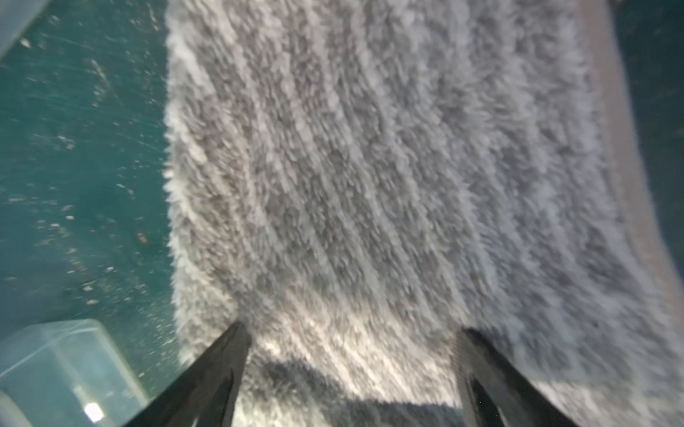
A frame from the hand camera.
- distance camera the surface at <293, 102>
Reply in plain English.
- The surface at <293, 102> sits 79 mm from the camera.
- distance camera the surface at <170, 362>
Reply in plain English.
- The surface at <170, 362> sits 146 mm from the camera.
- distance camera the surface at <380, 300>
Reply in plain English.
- The surface at <380, 300> sits 89 mm from the camera.
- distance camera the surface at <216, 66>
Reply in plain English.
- The surface at <216, 66> sits 81 mm from the camera.
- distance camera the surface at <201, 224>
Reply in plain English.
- The surface at <201, 224> sits 95 mm from the camera.
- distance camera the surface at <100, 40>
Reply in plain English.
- The surface at <100, 40> sits 89 mm from the camera.
